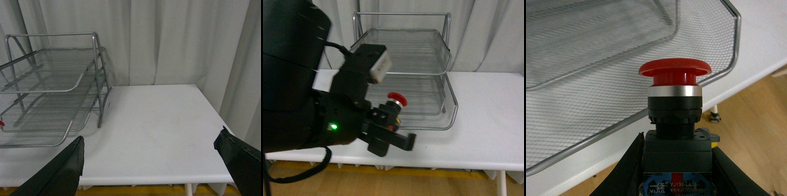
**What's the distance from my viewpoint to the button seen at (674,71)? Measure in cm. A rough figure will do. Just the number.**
8

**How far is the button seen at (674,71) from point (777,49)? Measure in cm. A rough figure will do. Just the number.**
35

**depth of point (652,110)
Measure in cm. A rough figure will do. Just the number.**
8

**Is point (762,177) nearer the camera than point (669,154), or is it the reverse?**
point (669,154)

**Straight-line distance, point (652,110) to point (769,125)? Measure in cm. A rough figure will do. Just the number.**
124

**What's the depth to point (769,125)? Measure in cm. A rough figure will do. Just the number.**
106

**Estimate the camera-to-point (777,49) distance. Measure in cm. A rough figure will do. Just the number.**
32

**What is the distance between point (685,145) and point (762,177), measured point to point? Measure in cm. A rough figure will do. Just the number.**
112

